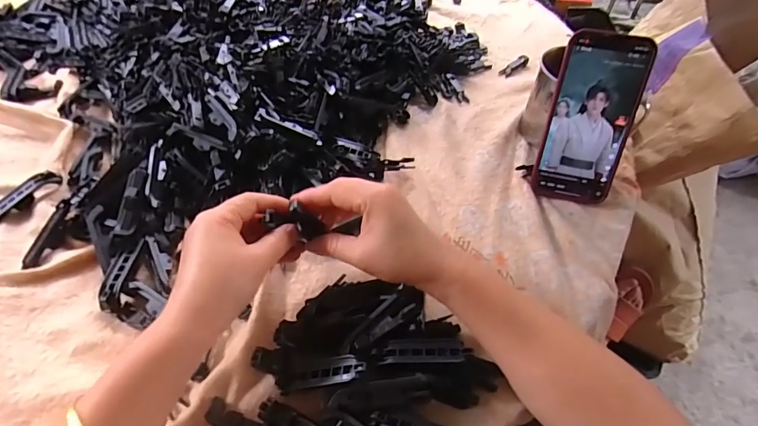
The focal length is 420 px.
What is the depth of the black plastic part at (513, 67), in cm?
57.2
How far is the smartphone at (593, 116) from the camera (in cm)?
40.3
